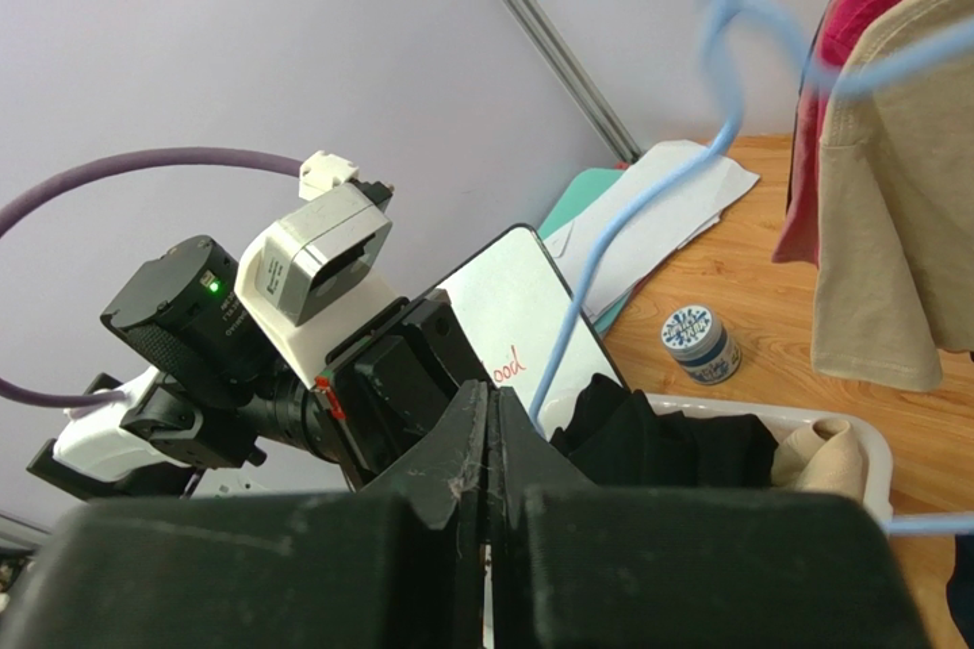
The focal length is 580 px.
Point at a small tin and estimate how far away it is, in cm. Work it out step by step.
Position in the image: (698, 344)
Opposite edges: (675, 312), (727, 377)
Apparent size = √((727 − 675)² + (377 − 312)²) = 83 px
Real size ≈ 9.2 cm
Depth = focal length × real size / apparent size = 580 × 9.2 / 83 = 64.3 cm
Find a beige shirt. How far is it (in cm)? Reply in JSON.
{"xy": [946, 217], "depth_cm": 31.9}
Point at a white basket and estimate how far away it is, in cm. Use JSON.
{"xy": [782, 419], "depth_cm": 45.9}
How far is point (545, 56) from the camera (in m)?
0.990
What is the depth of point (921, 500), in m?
0.460
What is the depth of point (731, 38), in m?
0.756
